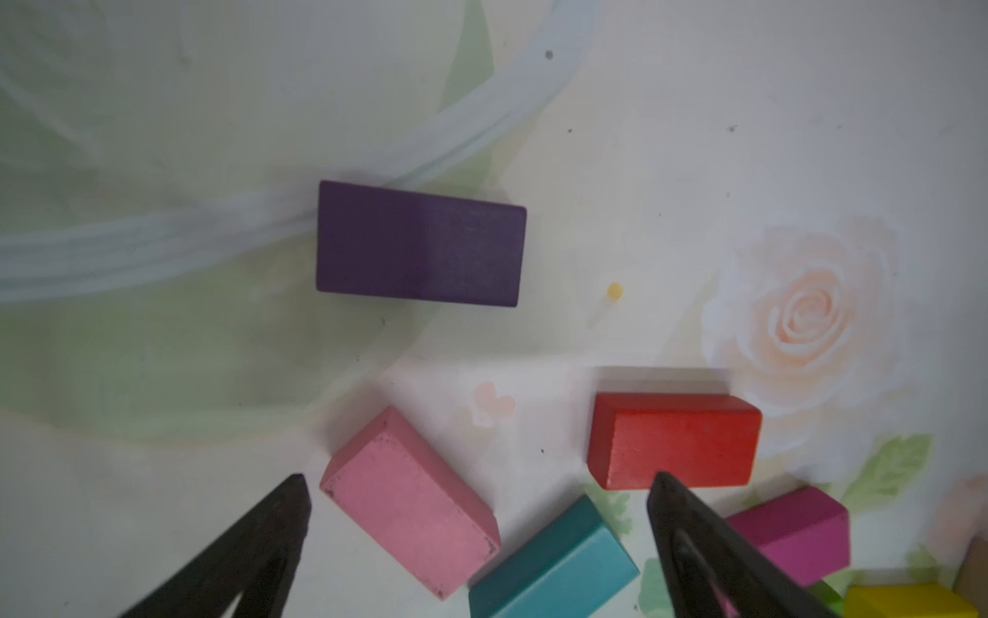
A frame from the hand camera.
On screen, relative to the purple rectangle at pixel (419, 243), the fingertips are lower.
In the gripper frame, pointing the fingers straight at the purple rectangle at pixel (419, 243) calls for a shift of 1.9 cm left and 5.5 cm up.
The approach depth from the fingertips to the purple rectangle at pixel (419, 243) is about 3.7 cm.
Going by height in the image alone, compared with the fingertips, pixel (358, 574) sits lower.
